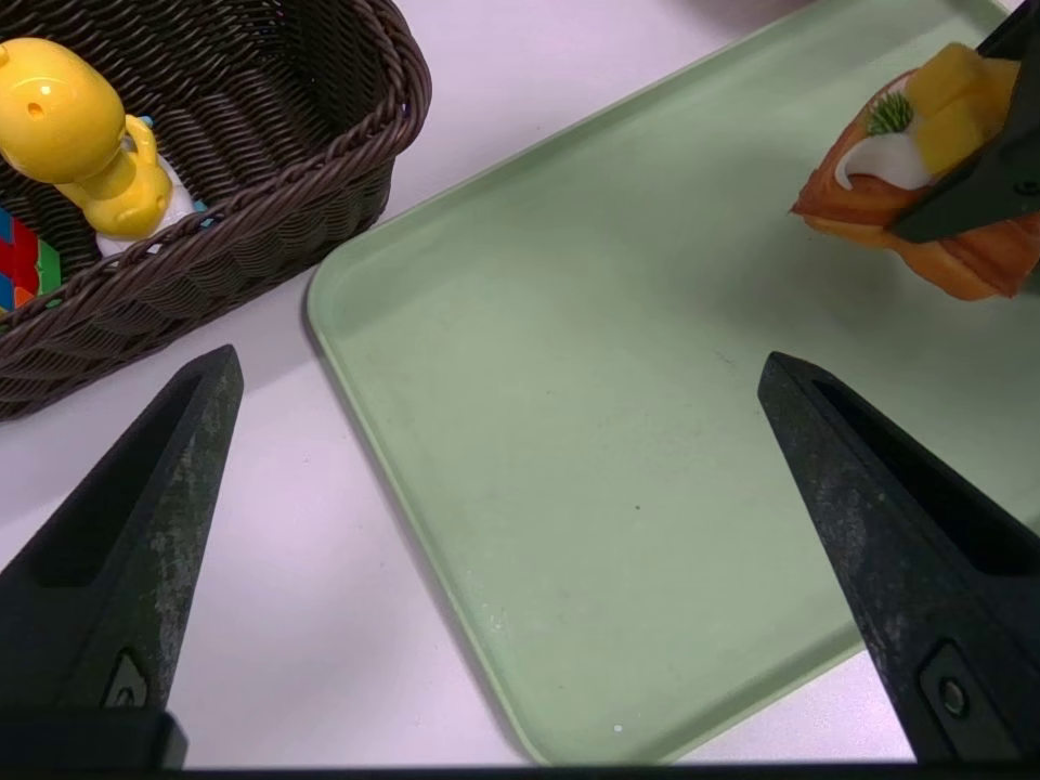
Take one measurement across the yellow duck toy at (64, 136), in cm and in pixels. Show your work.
Actual size ≈ 4.9 cm
Edges: (26, 175), (113, 88)
Apparent size = √((113 - 26)² + (175 - 88)²) = 123 px
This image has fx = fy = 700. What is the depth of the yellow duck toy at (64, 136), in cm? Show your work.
Distance from the camera = focal length · actual size / apparent size = 700 · 4.9 / 123 = 27.9 cm
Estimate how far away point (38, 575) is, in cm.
7.3
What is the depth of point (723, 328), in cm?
32.3
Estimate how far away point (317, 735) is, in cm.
28.7
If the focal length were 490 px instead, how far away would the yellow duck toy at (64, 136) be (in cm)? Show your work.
Distance from the camera = focal length · actual size / apparent size = 490 · 4.9 / 123 = 19.5 cm
